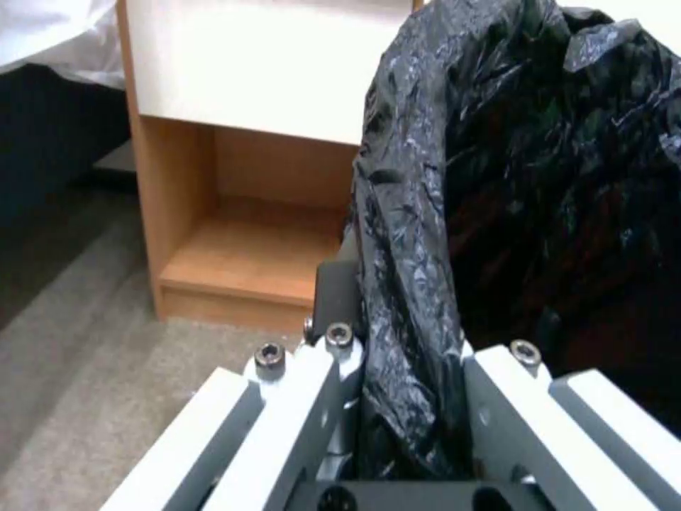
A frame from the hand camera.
I'd like to know which is nearer the camera: the spot at (x=468, y=63) or the spot at (x=93, y=59).
(a) the spot at (x=93, y=59)
(b) the spot at (x=468, y=63)
(b) the spot at (x=468, y=63)

In the actual world, the spot at (x=501, y=471) is how far from the spot at (x=550, y=97)?
(a) 0.070 metres
(b) 0.568 metres
(c) 0.282 metres
(d) 0.140 metres
(d) 0.140 metres

Need depth of the spot at (x=501, y=471) from the camera.
(a) 0.043 metres
(b) 0.013 metres
(c) 0.023 metres
(d) 0.079 metres
(d) 0.079 metres

For this image, determine the depth of the spot at (x=138, y=218).
(a) 0.857 metres
(b) 0.226 metres
(c) 0.352 metres
(d) 0.549 metres
(a) 0.857 metres

For the spot at (x=550, y=97) and the spot at (x=95, y=392), whose distance to the camera is larger?
(a) the spot at (x=95, y=392)
(b) the spot at (x=550, y=97)
(a) the spot at (x=95, y=392)

What's the z-distance of the spot at (x=452, y=363) from the camera?
(a) 0.321 metres
(b) 0.088 metres
(c) 0.614 metres
(d) 0.168 metres
(b) 0.088 metres

What is the true 3D distance from the spot at (x=93, y=59) to the spot at (x=138, y=218)?
(a) 0.420 metres
(b) 1.886 metres
(c) 0.890 metres
(a) 0.420 metres

